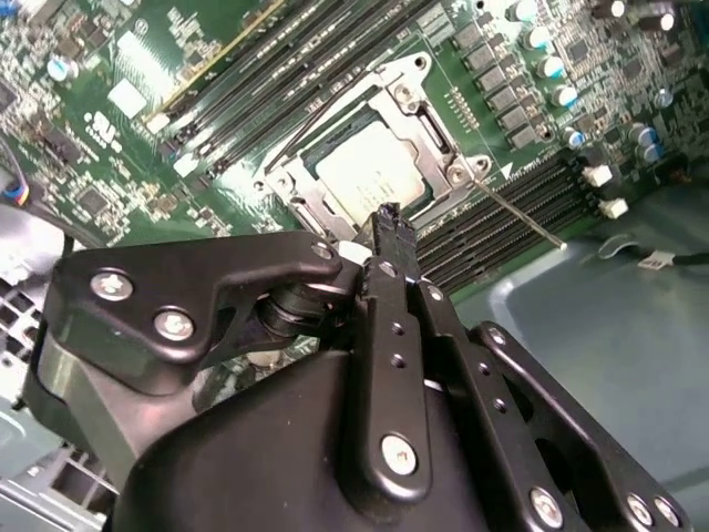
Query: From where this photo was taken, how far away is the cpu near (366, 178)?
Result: 21 cm
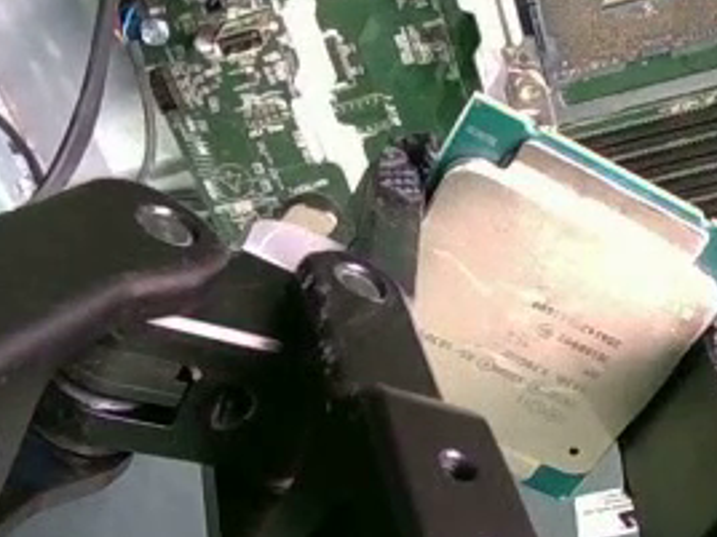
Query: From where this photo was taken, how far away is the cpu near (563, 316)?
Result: 15 cm
